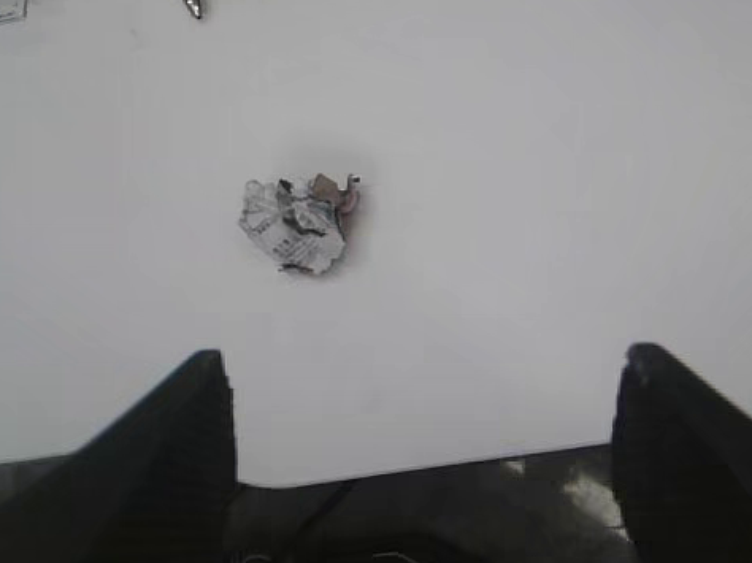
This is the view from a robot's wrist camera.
Fingertips to the paper at pixel x=294, y=219: how far?

around 199 millimeters

